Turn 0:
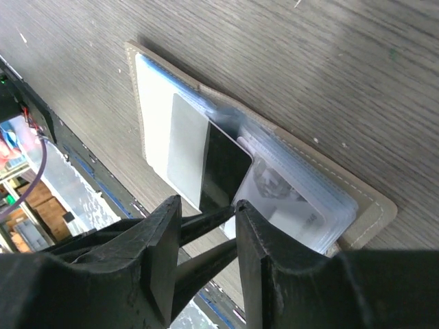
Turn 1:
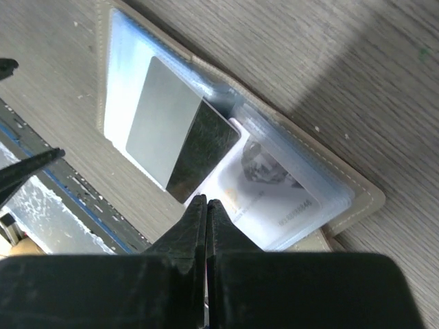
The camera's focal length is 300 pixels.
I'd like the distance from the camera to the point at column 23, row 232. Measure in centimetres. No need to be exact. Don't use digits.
Seventy-five centimetres.
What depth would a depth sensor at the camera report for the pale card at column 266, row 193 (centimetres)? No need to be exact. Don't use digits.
Fourteen centimetres.
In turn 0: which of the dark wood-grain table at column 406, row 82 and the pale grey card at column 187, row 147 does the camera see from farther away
The pale grey card.
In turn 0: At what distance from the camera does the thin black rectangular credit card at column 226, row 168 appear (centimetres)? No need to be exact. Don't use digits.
Fifteen centimetres.
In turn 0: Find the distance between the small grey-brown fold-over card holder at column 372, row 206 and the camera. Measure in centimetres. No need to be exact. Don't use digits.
Twelve centimetres.
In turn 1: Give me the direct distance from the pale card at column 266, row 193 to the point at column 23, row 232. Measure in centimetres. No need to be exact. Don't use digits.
Eighty-three centimetres.
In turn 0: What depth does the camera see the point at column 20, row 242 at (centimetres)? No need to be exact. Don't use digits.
Three hundred thirty-three centimetres.
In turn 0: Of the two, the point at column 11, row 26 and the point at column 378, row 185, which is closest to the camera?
The point at column 378, row 185.
